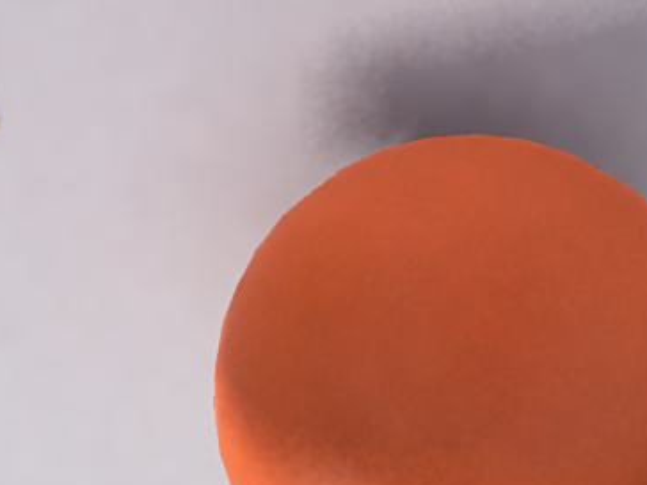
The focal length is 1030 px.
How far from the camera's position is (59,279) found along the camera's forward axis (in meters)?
0.173

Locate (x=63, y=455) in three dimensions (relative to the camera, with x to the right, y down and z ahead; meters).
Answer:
(-0.052, 0.043, 0.207)

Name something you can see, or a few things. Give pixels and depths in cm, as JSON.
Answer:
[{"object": "ball", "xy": [475, 357], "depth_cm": 10.4}]

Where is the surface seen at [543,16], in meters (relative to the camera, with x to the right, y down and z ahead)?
(0.029, -0.030, 0.136)

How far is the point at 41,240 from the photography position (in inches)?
6.60

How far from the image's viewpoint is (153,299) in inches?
6.91

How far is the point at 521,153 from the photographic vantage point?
0.400 ft

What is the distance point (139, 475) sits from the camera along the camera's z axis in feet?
0.691

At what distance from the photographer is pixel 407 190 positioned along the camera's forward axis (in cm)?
11.6

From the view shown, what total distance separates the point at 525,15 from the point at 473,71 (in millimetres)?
11

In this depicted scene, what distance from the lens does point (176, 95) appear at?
0.147 meters

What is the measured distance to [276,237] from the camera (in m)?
0.126
